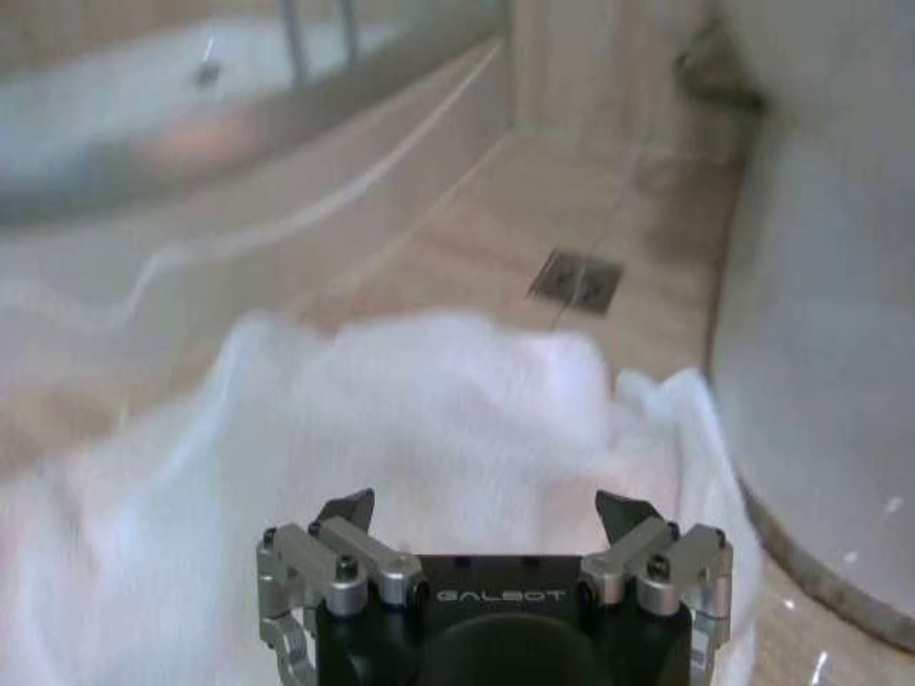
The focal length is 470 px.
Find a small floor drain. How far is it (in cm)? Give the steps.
Pixel: (582, 282)
Edges: (541, 272), (615, 290)
Size in pixels = sqrt((615 - 541)^2 + (290 - 272)^2) = 76 px
Real size ≈ 9.9 cm
Depth = focal length * real size / size in pixels = 470 * 9.9 / 76 = 61.2 cm
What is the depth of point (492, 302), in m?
0.60
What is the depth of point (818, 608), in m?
0.34
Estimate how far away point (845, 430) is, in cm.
31.7
